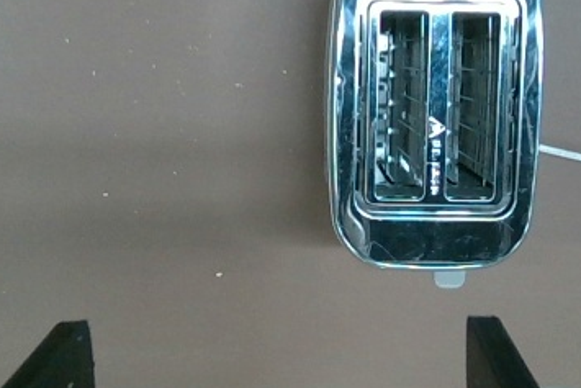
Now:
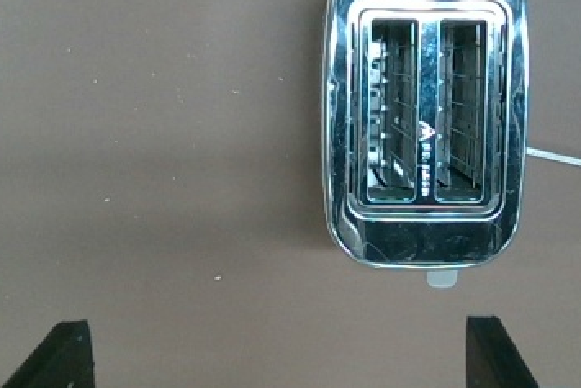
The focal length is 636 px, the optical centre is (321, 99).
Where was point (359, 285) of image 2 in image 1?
[363, 285]
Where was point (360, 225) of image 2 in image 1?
[367, 223]
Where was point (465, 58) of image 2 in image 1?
[475, 51]
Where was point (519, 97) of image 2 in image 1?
[532, 93]
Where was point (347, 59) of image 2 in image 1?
[355, 52]
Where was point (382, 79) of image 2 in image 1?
[389, 73]
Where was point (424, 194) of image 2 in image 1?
[433, 192]
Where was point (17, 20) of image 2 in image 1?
[14, 9]
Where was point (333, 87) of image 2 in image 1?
[339, 81]
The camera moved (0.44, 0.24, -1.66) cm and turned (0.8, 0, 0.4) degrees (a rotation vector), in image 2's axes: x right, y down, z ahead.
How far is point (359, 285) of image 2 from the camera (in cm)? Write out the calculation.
Same point in image 1: (363, 285)
Lens distortion: small
Corrected for the turn = (363, 285) rotated by (-0.8, 0, -0.4) degrees = (365, 294)
Disparity in y = 294 − 285 = 9 px, too small to triangulate
Depth ≈ 66.5 cm
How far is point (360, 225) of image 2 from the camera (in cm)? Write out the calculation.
Same point in image 1: (367, 223)
Lens distortion: small
Corrected for the turn = (367, 223) rotated by (-0.8, 0, -0.4) degrees = (368, 232)
Disparity in x = 368 − 360 = 8 px, too small to triangulate
Depth ≈ 48.1 cm
